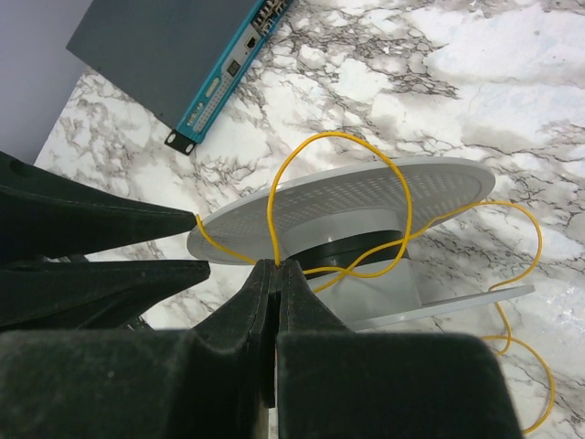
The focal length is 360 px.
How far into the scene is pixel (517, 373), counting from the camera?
0.27 meters
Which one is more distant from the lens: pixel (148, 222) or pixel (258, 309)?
Pixel (148, 222)
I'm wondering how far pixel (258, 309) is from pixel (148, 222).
0.11 meters
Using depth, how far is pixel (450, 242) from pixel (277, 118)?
0.23 meters
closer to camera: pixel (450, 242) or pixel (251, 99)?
Pixel (450, 242)
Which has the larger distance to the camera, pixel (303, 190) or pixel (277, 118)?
Pixel (277, 118)
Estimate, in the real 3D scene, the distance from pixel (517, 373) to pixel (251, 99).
0.38 meters
